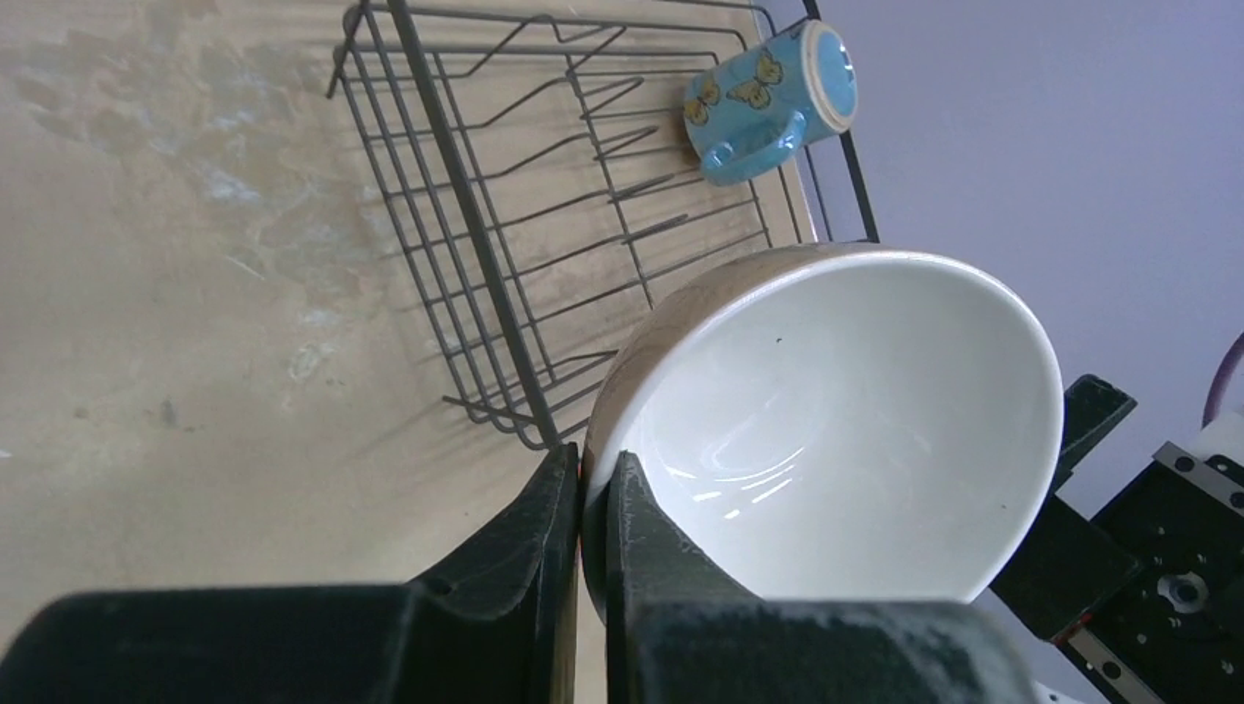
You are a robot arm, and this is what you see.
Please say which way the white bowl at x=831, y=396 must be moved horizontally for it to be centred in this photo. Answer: left
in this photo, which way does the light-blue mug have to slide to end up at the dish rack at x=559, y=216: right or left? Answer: left
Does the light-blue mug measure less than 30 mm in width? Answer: nope
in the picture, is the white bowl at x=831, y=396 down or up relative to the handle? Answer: down
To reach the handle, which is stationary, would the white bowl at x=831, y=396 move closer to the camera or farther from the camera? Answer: farther
